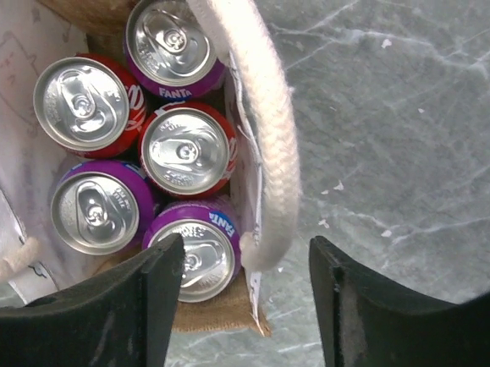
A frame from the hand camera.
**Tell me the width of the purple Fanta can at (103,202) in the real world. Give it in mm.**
64 mm or so.

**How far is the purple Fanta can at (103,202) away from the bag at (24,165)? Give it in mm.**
About 71 mm apart.

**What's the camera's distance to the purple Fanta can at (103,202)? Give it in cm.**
20.9 cm from the camera.

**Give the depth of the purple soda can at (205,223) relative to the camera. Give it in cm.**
Roughly 20.9 cm from the viewpoint.

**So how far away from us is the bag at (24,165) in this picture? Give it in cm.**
It's 22.7 cm away.

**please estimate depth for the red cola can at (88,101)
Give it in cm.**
It's about 19.6 cm away.

